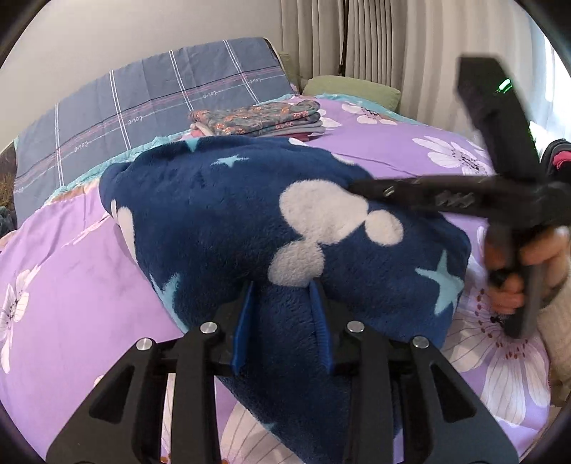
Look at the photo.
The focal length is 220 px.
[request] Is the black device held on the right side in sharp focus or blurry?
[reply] Blurry
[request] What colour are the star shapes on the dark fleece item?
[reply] Light blue
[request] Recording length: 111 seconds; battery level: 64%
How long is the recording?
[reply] The recording is 111 seconds long.
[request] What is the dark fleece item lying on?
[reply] It is lying on a bed with a purple floral sheet.
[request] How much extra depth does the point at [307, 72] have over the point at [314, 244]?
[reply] Approximately 1076 mm.
